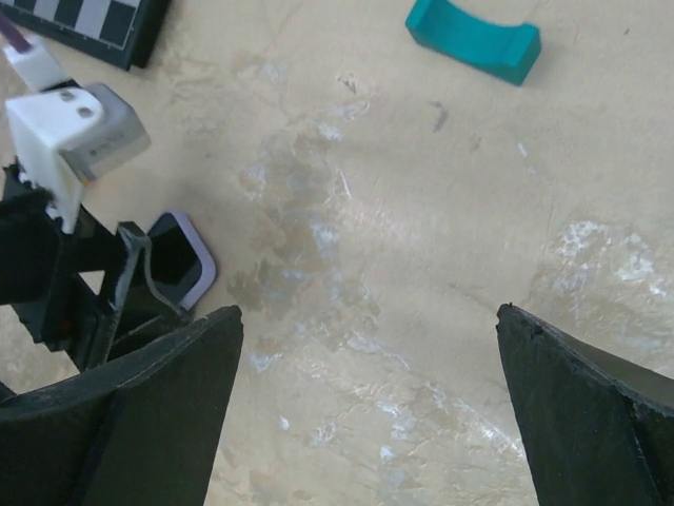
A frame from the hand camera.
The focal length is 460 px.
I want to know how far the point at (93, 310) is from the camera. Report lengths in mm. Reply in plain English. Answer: The camera sees the point at (93, 310) at a depth of 273mm.
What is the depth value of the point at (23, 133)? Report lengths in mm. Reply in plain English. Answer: In this image, the depth of the point at (23, 133) is roughly 239mm.
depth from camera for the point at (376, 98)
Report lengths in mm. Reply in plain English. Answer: Measured from the camera, the point at (376, 98) is 302mm away.
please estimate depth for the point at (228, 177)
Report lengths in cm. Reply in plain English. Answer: Looking through the camera, the point at (228, 177) is about 35.7cm away.
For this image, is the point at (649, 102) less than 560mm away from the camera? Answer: yes
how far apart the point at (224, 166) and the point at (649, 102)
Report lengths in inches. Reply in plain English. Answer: In the real scene, the point at (224, 166) and the point at (649, 102) are separated by 11.1in, point to point.
